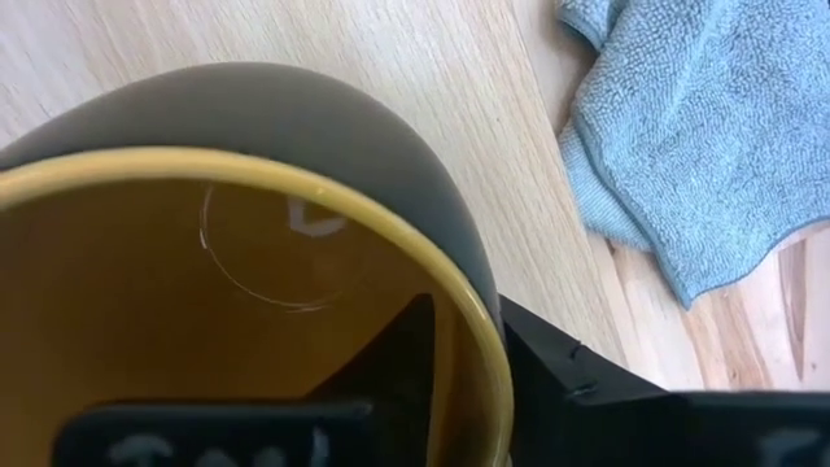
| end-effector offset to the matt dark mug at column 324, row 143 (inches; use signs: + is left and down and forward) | [+1, -2, -1] |
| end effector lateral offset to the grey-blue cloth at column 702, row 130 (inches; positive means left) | -5 |
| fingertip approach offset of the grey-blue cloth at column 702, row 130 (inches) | 5 |
